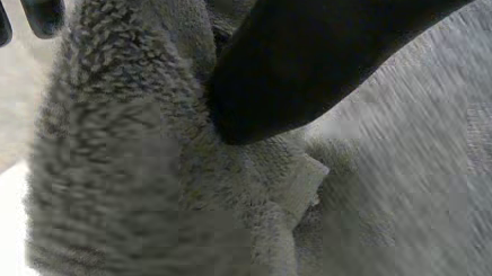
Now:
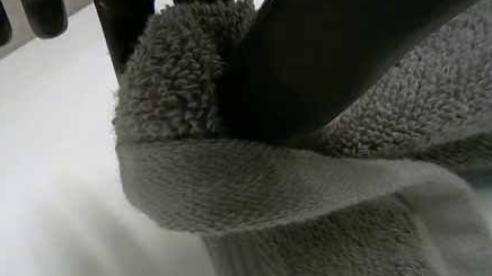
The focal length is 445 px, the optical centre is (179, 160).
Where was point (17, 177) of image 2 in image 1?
out of view
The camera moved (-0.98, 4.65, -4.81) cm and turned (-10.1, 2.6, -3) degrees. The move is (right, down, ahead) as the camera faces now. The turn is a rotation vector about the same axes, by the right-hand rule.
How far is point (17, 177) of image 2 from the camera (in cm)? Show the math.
Match in image 1: out of view, so can't triangulate
Depth: about 36.4 cm
